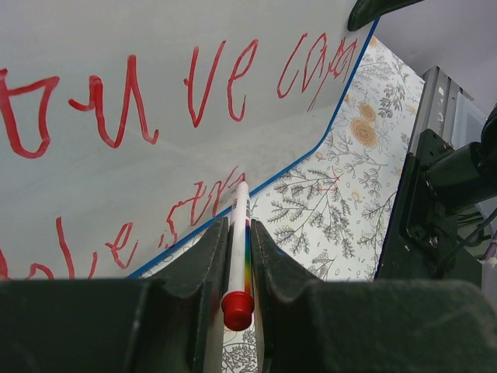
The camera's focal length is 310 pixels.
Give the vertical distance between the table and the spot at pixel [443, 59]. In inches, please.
about 0.8 inches

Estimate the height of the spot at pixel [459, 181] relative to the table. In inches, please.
about 1.7 inches

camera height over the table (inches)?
about 7.9 inches

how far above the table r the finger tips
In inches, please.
about 2.9 inches

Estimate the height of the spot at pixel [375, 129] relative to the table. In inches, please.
about 0.0 inches

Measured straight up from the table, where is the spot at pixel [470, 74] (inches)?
about 1.1 inches

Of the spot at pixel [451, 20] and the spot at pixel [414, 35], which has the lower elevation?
the spot at pixel [414, 35]

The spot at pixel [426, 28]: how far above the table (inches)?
about 1.5 inches

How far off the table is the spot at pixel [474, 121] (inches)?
about 0.0 inches

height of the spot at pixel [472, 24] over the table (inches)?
about 3.1 inches

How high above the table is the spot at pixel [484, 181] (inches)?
about 2.5 inches

